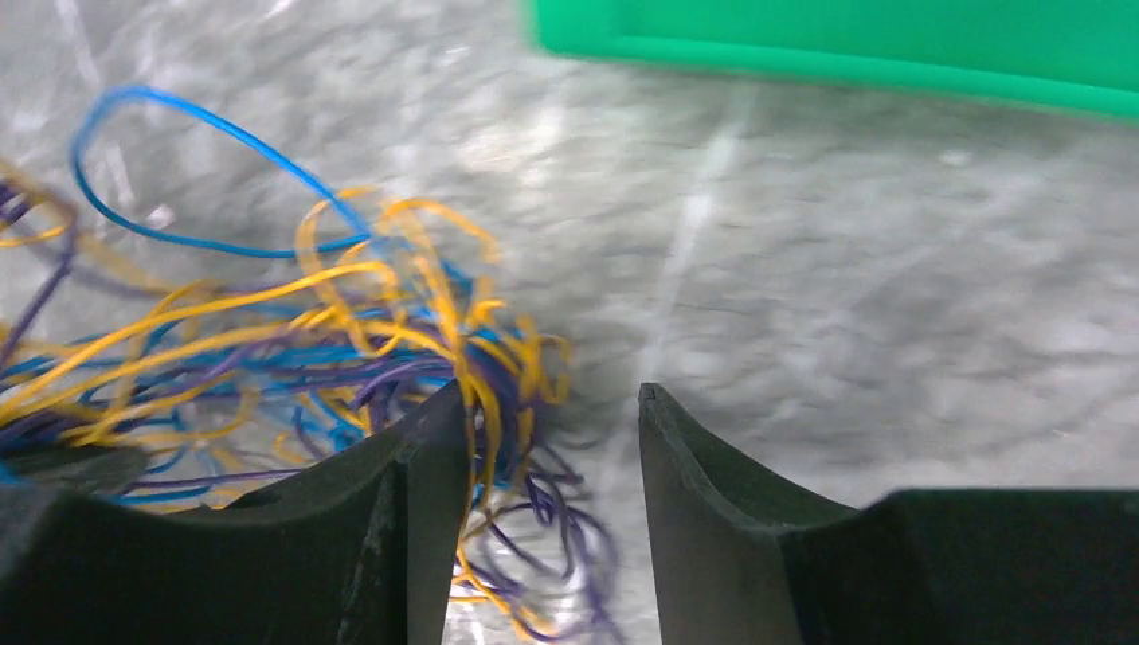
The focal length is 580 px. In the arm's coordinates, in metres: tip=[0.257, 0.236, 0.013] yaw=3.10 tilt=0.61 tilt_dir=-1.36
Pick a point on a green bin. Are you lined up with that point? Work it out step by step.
Green bin: at (1045, 53)
Where the gripper would land if lowered vertically: (563, 382)
Offset right in the image ≈ 0.084 m
Offset up in the image ≈ 0.074 m
Image right, in the arm's axes = (cos(yaw), sin(yaw)) = (cos(3.10), sin(3.10)) = (-0.999, 0.042)
Image up, in the arm's axes = (-sin(yaw), cos(yaw)) = (-0.042, -0.999)
Move = offset right × image right + offset up × image up = 0.084 × (-0.999, 0.042) + 0.074 × (-0.042, -0.999) = (-0.087, -0.070) m
Goal = tip + move = (0.257, 0.236) + (-0.087, -0.070) = (0.170, 0.166) m
Length of the move = √((-0.087)² + (-0.070)²) = 0.112 m
Lined up (within 0.02 m)? 0.112 ≥ 0.02, so no
